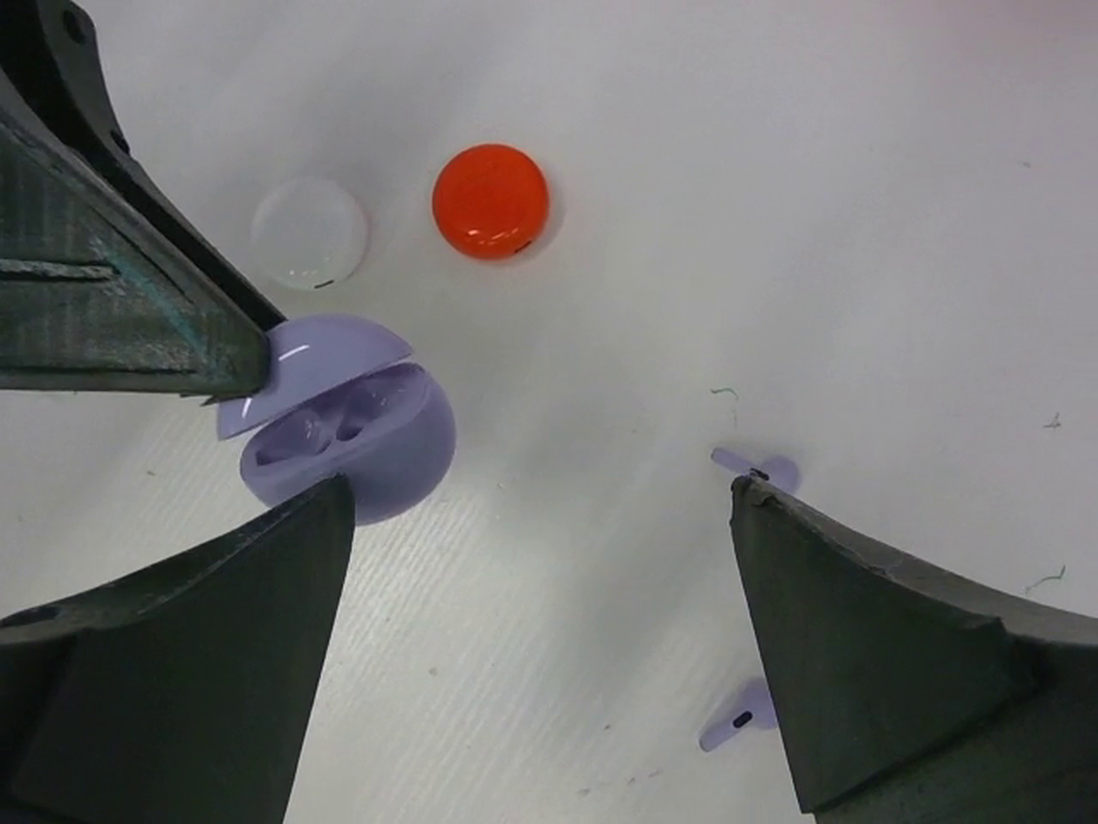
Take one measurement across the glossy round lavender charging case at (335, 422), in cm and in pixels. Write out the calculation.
Actual span ≈ 4.5 cm
Endpoints: (271, 378), (432, 489)
Apparent span = √((432 − 271)² + (489 − 378)²) = 196 px
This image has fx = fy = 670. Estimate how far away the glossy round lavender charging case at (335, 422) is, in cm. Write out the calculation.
Depth = focal length × actual span / apparent span = 670 × 4.5 / 196 = 15.4 cm
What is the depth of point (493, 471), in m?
0.27
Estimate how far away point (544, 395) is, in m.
0.28
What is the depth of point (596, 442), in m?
0.27
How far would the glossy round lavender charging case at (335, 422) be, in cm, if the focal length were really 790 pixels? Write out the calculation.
Depth = focal length × actual span / apparent span = 790 × 4.5 / 196 = 18.1 cm
